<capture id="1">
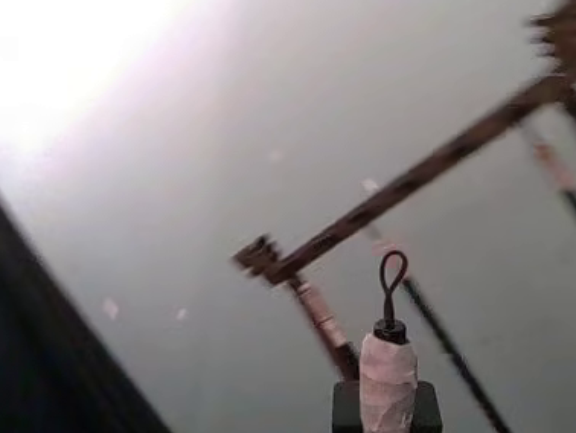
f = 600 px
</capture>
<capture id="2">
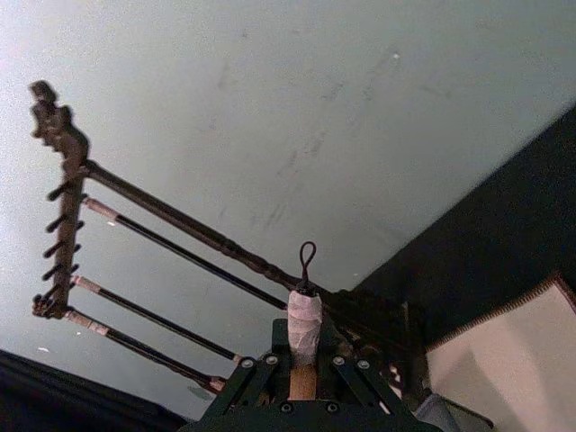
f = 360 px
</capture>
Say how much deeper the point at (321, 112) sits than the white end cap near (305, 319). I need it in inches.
About 9.0 inches further away.

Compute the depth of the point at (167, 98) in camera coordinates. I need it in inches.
I'd estimate 15.3 inches.

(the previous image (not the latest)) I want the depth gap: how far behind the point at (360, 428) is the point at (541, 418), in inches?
I'd say 15.6 inches.

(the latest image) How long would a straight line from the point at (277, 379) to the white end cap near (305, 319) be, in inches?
1.0 inches or so.

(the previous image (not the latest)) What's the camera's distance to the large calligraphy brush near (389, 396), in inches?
The depth is 5.4 inches.

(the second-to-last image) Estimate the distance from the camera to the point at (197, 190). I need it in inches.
Looks like 29.6 inches.

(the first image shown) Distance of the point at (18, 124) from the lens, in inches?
Roughly 38.9 inches from the viewpoint.

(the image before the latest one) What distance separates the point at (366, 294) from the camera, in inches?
It's roughly 24.8 inches from the lens.

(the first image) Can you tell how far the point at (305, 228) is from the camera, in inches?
Looks like 25.7 inches.

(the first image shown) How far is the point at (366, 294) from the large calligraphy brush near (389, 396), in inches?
Around 19.6 inches, point to point.

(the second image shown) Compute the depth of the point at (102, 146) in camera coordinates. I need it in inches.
Around 17.8 inches.

